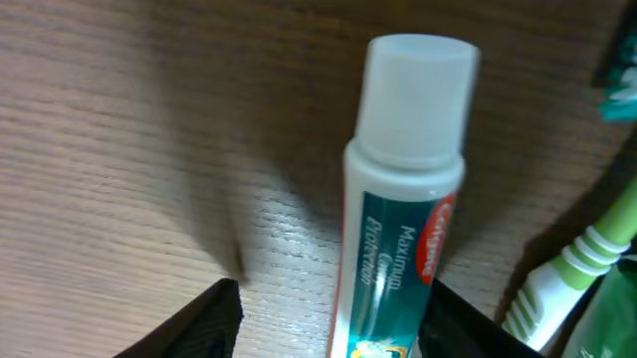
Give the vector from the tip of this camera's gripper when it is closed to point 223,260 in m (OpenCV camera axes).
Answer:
(-0.028, -0.010, 0.000)

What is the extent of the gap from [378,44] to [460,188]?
0.128ft

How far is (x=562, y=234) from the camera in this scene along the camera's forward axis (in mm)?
81

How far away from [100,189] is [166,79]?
0.129 feet

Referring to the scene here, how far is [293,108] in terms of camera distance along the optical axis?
0.070 metres

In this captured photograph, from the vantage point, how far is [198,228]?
9.0cm

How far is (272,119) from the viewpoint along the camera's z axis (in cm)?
7.1

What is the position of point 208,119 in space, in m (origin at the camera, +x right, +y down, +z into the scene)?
(-0.025, -0.013, 0.073)

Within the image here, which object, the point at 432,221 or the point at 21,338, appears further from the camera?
the point at 21,338

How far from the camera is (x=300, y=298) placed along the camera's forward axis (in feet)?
0.334

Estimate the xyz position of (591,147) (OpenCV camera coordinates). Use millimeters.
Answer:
(58, -7, 69)

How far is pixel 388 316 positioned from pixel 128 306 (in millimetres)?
92

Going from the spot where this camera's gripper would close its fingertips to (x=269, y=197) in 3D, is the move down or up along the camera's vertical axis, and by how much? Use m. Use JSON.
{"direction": "up", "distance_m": 0.029}

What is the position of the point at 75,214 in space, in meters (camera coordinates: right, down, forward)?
(-0.070, 0.010, 0.091)

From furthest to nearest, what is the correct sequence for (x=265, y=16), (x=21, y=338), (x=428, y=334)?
(x=21, y=338) > (x=428, y=334) > (x=265, y=16)

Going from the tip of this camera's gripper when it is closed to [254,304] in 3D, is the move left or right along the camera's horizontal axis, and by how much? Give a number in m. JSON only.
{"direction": "left", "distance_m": 0.021}

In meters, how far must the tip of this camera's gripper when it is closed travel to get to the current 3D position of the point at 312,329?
0.023

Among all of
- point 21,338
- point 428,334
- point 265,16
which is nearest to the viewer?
point 265,16

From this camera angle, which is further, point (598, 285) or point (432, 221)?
point (598, 285)

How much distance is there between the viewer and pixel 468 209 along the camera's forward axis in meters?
0.079

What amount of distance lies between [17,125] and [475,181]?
11.0 centimetres

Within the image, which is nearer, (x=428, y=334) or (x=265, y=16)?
(x=265, y=16)

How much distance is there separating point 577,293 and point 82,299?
0.149 m

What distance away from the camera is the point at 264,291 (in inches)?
4.00

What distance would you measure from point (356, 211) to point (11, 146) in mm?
88

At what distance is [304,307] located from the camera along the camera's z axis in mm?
104

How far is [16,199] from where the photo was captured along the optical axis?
0.090 meters
